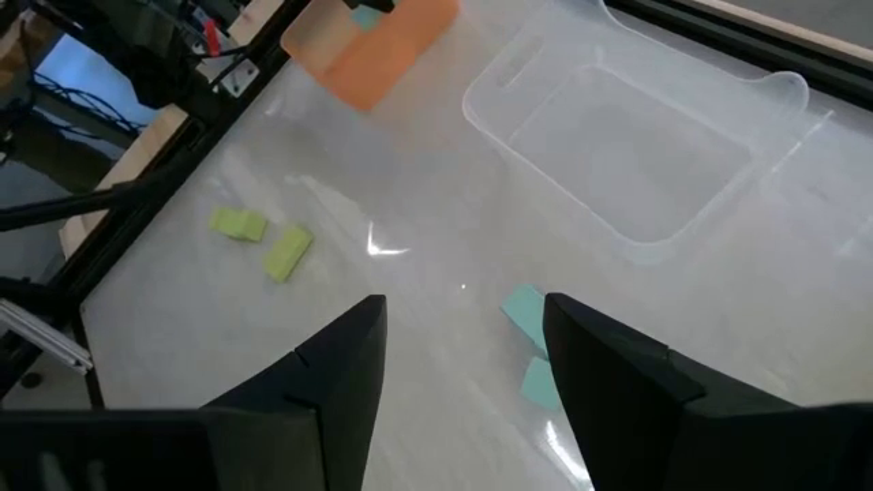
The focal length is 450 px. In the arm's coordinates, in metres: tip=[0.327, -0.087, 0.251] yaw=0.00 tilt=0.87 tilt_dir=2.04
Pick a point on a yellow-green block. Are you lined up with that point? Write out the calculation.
Yellow-green block: pixel (283, 257)
Going straight down, the gripper lands at: (615, 391)
Gap right in the picture ≈ -0.317 m
Gap up in the picture ≈ 0.147 m
Picture right, in the arm's axes = (cos(yaw), sin(yaw)) = (cos(0.00), sin(0.00)) = (1.000, 0.000)
Picture up, in the arm's axes = (-sin(yaw), cos(yaw)) = (0.000, 1.000)
Move = gap right · picture right + gap up · picture up = -0.317 · (1.000, 0.000) + 0.147 · (0.000, 1.000) = (-0.317, 0.147) m
Target = tip + move = (0.327, -0.087) + (-0.317, 0.147) = (0.010, 0.060) m
Length of the move = √((-0.317)² + 0.147²) = 0.349 m
Lined up (within 0.02 m)? 0.349 ≥ 0.02, so no
